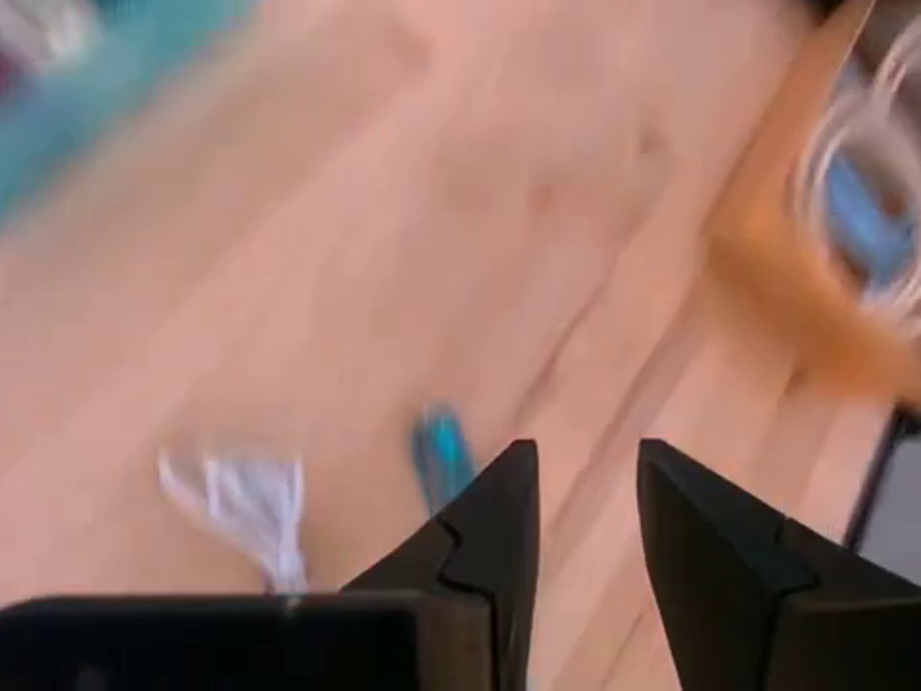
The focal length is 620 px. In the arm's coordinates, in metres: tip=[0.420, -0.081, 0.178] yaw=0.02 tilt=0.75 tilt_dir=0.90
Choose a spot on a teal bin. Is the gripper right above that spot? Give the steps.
Teal bin: at (54, 114)
Where the gripper would land: (337, 473)
Gap right in the picture ≈ -0.113 m
Gap up in the picture ≈ 0.132 m
Picture right, in the arm's axes = (cos(yaw), sin(yaw)) = (cos(0.02), sin(0.02)) = (1.000, 0.020)
Picture up, in the arm's axes = (-sin(yaw), cos(yaw)) = (-0.020, 1.000)
Move = gap right × picture right + gap up × picture up = -0.113 × (1.000, 0.020) + 0.132 × (-0.020, 1.000) = (-0.116, 0.130) m
New position = tip + move = (0.420, -0.081) + (-0.116, 0.130) = (0.304, 0.049) m
Distance to move = √((-0.116)² + 0.130²) = 0.174 m
Lined up (within 0.02 m)? 0.174 ≥ 0.02, so no
